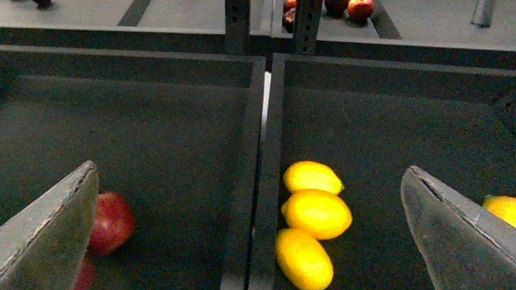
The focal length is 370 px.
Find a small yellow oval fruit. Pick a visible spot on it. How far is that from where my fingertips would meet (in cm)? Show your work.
Where the fingertips would meet: pixel (248, 178), depth: about 10.0 cm
Small yellow oval fruit: pixel (303, 259), depth: about 44.6 cm
Ahead = object depth - fingertip depth = 44.6 - 10.0 = 34.6 cm
Right of the fingertips: about 9.4 cm
Down from the fingertips: about 17.8 cm
Straight-line distance = sqrt(ahead^2 + right^2 + down^2) = sqrt(34.6^2 + 9.4^2 + 17.8^2) = 40.0 cm
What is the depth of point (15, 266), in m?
0.065
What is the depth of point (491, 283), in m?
0.072
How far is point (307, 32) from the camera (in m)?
0.809
